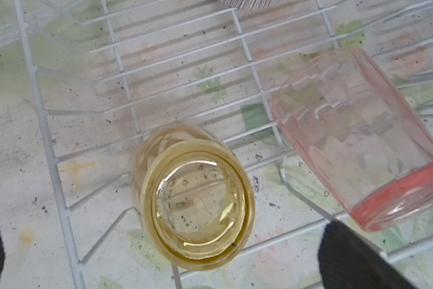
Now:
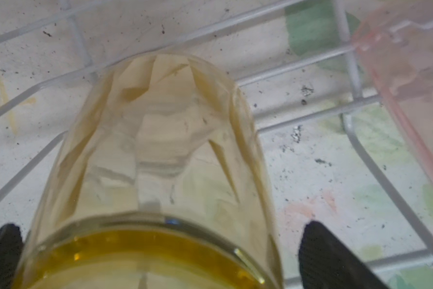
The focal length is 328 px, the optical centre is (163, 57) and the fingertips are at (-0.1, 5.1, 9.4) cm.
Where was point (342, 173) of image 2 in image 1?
[287, 213]
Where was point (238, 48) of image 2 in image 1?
[218, 131]
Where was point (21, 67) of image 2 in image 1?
[89, 142]
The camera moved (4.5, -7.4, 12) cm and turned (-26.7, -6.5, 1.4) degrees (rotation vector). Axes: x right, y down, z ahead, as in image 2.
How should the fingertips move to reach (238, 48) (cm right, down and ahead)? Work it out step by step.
Match in image 1: (218, 131)
Lens distortion: small, but non-square pixels can throw off triangulation
Depth by eye ≈ 16.7 cm
Right of the camera = (x − centre x) × depth ÷ focal length = (238 − 163) × 16.7 ÷ 328 = 3.8 cm
Down from the camera = (y − centre y) × depth ÷ focal length = (48 − 57) × 16.7 ÷ 328 = -0.5 cm
Offset = (right, down, depth) − fingertips = (3.8, -0.5, 16.7) − (-0.1, 5.1, 9.4) = (3.9, -5.6, 7.3) cm
Between the fingers? no
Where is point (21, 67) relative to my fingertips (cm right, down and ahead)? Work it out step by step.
Match in image 1: (89, 142)
Lens distortion: small
Corrected for the turn = (89, 142) rotated by (26.7, 6.5, -1.4) degrees = (129, -13)
Disparity in x = 129 − 21 = 108 px
Pixels from centre = 129 − 163 = -34 px
Depth = (focal length × move right − pixels from centre × move ahead) ÷ disparity = (328 × 4.5 − (-34) × 12) ÷ 108 = (1476 − (-408)) ÷ 108 = 1884 ÷ 108 = 17.4 cm
Right of the camera = (x − centre x) × depth ÷ focal length = (21 − 163) × 17.4 ÷ 328 = -7.5 cm
Down from the camera = (y − centre y) × depth ÷ focal length = (67 − 57) × 17.4 ÷ 328 = 0.5 cm
Offset = (right, down, depth) − fingertips = (-7.5, 0.5, 17.4) − (-0.1, 5.1, 9.4) = (-7.4, -4.6, 8.0) cm
Between the fingers? no
